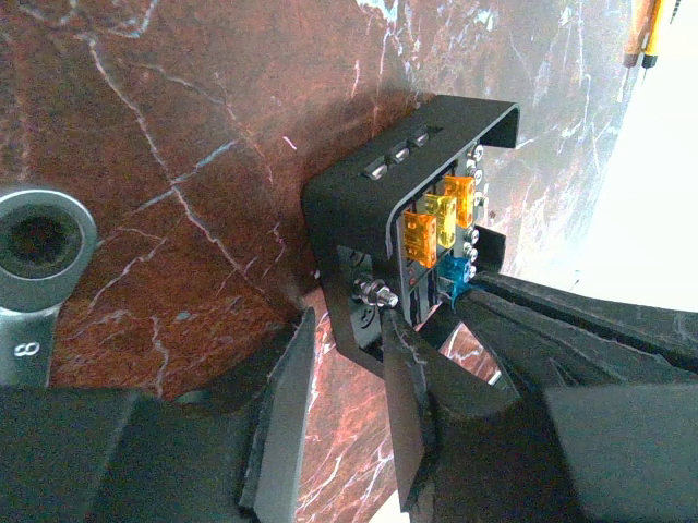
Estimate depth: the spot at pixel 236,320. 12.6 centimetres
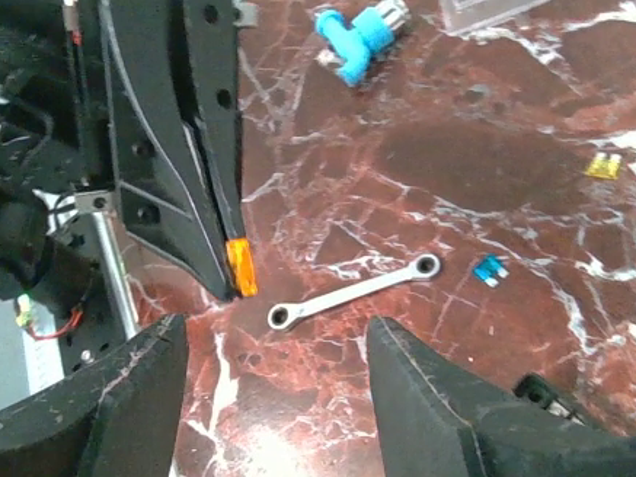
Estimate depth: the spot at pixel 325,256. 46.2 centimetres
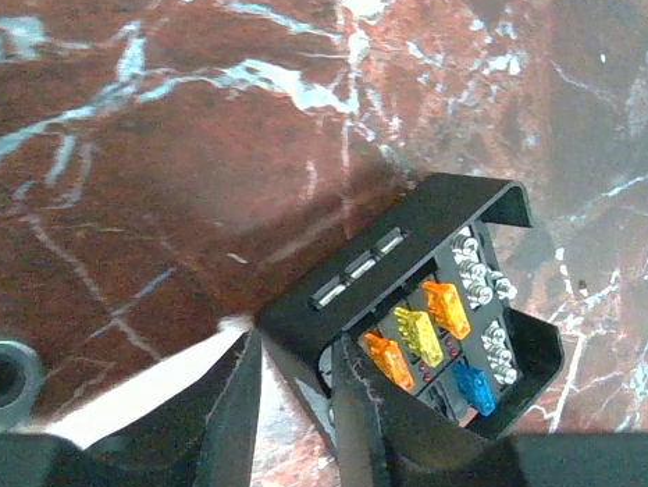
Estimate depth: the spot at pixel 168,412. 8.8 centimetres
